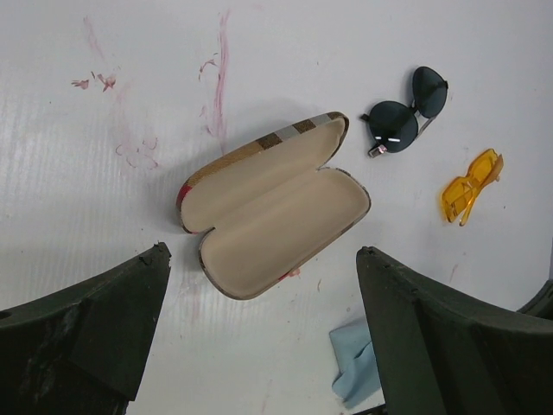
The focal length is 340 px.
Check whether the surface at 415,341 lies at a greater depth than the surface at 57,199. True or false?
False
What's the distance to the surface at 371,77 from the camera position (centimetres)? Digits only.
35
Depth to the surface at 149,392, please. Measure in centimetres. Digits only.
25
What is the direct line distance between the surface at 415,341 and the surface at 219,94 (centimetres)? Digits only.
23
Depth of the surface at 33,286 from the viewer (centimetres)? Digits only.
20
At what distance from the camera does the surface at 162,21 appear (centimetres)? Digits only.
24
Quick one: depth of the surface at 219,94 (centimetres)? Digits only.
26
